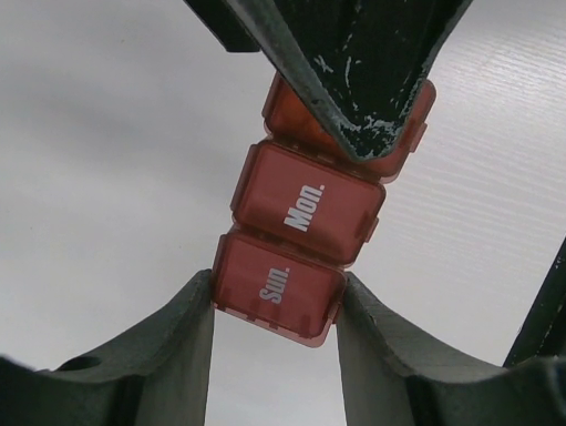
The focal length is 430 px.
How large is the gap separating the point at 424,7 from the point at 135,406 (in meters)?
0.09

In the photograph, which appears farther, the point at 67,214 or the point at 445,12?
the point at 67,214

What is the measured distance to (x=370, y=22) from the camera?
0.254 ft

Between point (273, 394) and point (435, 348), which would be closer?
point (435, 348)

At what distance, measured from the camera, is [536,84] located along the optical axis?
28.4 cm

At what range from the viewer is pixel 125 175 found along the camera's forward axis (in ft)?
1.17

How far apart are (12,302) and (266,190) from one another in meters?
0.39

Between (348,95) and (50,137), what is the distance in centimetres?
35.3

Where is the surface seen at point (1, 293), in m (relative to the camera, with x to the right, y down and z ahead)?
(-0.267, 0.076, 0.406)

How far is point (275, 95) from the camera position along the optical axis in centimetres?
11.9

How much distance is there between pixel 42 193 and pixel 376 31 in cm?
37.6

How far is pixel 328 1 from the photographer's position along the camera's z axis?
71mm

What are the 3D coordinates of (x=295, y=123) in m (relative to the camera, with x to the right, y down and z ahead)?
(0.003, -0.024, 0.120)

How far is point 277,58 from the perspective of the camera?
7.8cm

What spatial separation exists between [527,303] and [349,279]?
239 millimetres

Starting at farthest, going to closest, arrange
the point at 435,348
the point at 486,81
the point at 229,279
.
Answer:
the point at 486,81
the point at 229,279
the point at 435,348

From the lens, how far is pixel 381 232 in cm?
32.0

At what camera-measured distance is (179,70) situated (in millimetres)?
333

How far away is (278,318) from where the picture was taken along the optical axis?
0.13m

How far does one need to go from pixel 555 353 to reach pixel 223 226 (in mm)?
265

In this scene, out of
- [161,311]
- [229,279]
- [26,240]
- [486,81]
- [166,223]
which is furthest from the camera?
[26,240]

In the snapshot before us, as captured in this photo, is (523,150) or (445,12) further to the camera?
(523,150)

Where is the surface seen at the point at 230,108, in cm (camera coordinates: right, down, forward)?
(-3.9, -7.9, 33.0)
